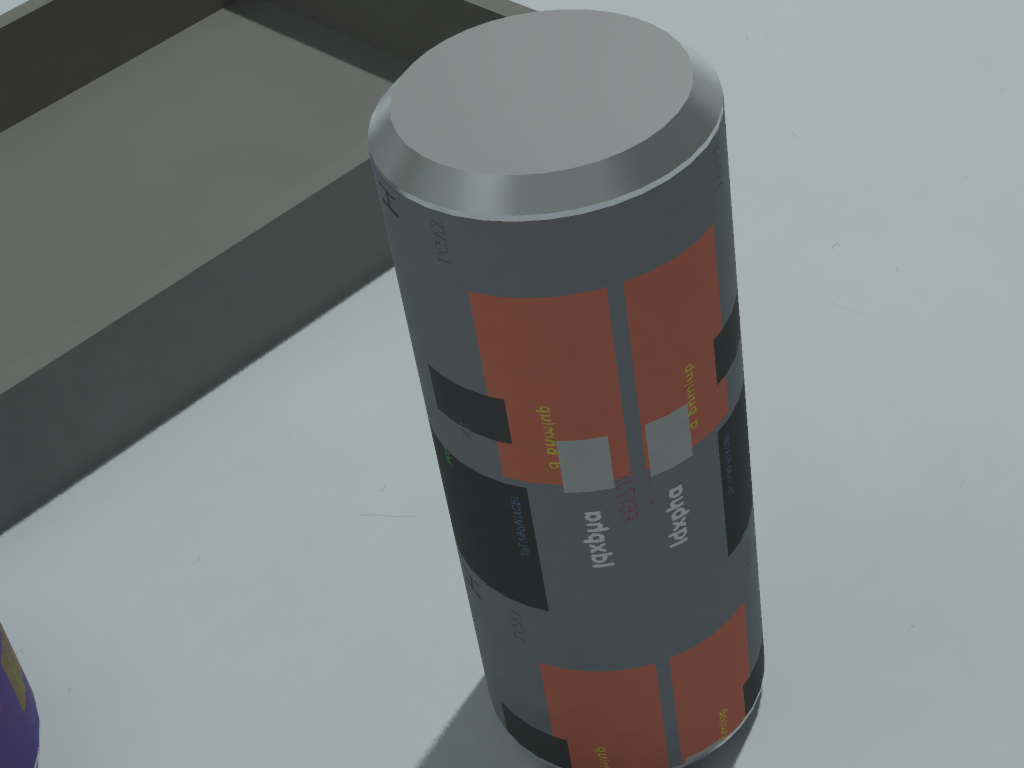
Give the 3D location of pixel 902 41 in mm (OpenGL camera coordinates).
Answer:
(109, 96, -521)

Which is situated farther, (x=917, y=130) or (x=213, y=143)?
(x=213, y=143)

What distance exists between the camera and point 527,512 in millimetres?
296

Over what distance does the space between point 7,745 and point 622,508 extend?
13.2 centimetres

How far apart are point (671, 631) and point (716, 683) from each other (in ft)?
0.068

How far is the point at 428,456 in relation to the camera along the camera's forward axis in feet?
1.366

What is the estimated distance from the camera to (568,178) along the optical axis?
10.08 inches

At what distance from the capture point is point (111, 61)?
562 millimetres

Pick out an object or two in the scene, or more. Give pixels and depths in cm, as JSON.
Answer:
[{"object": "can", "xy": [583, 375], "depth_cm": 27.5}]

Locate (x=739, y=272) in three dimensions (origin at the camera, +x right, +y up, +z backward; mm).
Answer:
(55, 27, -452)

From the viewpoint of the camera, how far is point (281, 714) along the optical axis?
14.38 inches

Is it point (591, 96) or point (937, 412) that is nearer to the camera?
point (591, 96)

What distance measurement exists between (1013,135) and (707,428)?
8.76 inches

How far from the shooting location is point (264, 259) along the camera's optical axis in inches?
17.37

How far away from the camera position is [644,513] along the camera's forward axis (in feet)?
0.968

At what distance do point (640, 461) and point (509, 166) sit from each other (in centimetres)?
5.5

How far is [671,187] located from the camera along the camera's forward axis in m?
0.261

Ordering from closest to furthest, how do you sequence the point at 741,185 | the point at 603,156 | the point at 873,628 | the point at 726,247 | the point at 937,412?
1. the point at 603,156
2. the point at 726,247
3. the point at 873,628
4. the point at 937,412
5. the point at 741,185
